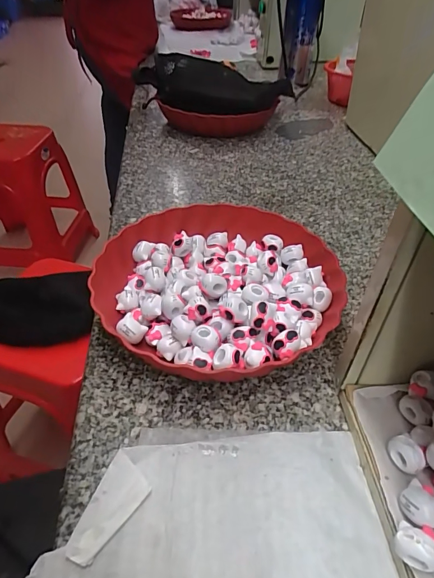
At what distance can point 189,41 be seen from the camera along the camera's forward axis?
1.588m

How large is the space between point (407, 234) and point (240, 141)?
59.4cm

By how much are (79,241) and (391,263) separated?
6.781 feet

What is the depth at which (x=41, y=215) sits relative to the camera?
1586mm

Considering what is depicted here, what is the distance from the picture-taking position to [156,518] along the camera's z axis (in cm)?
26.8

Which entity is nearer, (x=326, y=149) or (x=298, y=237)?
(x=298, y=237)

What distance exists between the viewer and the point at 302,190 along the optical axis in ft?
2.041

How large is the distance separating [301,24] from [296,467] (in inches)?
36.71

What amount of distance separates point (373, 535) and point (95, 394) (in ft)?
0.777

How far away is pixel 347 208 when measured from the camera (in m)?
0.576

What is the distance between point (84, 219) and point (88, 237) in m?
0.091

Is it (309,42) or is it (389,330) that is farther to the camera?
(309,42)

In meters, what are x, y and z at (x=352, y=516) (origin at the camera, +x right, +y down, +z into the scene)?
(0.093, 0.155, 0.271)

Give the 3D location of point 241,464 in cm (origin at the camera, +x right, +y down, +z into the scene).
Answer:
(1.8, 13.0, 29.4)

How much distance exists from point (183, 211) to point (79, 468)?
302 mm

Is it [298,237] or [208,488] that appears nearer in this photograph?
[208,488]

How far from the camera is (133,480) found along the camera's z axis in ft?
0.926

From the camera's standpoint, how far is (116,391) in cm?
34.8

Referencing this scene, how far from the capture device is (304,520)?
26.9 centimetres

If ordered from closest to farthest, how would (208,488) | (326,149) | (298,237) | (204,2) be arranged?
(208,488), (298,237), (326,149), (204,2)

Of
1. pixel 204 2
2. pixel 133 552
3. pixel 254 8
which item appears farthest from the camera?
pixel 204 2

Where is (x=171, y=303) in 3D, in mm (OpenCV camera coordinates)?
(-42, 13, 365)

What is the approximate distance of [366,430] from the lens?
301mm
